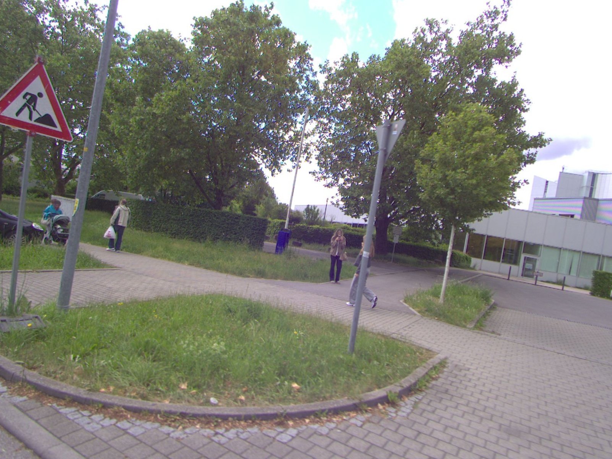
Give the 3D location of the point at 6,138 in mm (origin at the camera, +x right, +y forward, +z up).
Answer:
(-28251, 35891, 8265)

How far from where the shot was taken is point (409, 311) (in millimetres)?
8669

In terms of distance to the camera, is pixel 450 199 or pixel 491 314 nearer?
pixel 450 199

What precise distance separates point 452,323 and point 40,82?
807cm

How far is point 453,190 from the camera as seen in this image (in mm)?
9907

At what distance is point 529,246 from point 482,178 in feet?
106

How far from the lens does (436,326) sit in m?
7.58

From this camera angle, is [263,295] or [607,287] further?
[607,287]

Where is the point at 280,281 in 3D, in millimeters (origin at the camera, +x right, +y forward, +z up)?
(-767, 11119, -1480)

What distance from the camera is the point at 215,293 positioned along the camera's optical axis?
7607mm

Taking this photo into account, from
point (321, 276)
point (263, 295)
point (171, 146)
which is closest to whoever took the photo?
point (263, 295)

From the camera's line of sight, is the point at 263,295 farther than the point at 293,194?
No

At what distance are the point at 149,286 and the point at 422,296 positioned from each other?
663 centimetres

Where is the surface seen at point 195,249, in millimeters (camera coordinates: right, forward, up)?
(-4243, 14454, -754)

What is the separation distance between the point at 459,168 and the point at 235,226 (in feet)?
35.2

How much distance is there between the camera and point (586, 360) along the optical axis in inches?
260

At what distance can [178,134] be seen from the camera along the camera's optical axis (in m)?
18.0

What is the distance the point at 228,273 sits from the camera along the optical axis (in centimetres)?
1145

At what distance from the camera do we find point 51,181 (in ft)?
127

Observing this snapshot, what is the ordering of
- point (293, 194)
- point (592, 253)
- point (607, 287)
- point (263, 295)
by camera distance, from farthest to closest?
point (592, 253)
point (607, 287)
point (293, 194)
point (263, 295)

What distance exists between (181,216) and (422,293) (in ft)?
40.7

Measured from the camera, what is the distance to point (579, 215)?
41.7 meters

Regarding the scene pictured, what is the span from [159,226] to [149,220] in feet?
2.56
